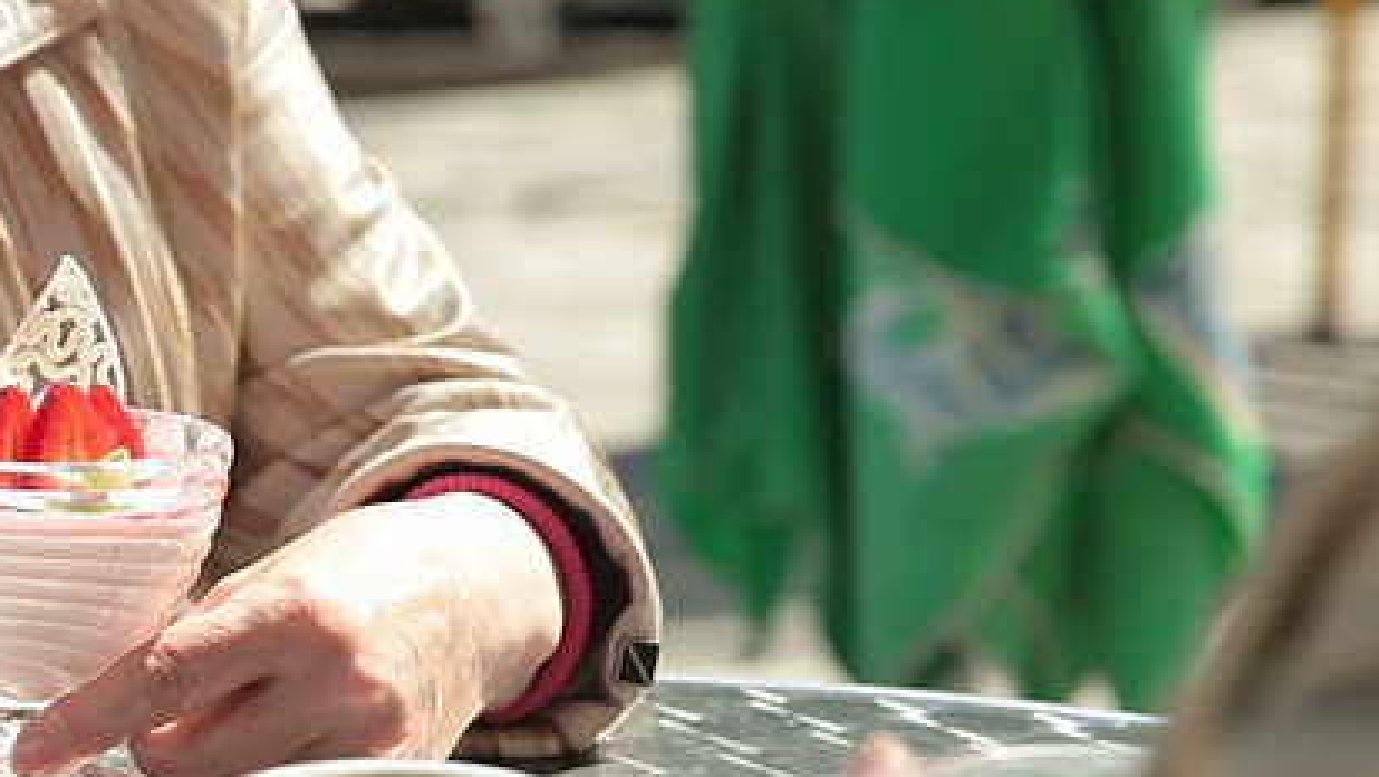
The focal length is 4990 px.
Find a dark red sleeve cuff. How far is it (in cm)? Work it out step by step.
Position in the image: (560, 574)
Edge pixels: (500, 477), (567, 681)
Size in the image = √((567 − 500)² + (681 − 477)²) = 215 px
Physical size ≈ 7.0 cm
Distance from the camera = focal length × physical size ÷ size in the image = 4990 × 7.0 ÷ 215 = 162.5 cm
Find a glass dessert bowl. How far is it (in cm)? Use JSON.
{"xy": [38, 587], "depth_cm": 146.2}
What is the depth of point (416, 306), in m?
1.774
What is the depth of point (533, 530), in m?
1.618
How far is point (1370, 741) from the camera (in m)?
0.832
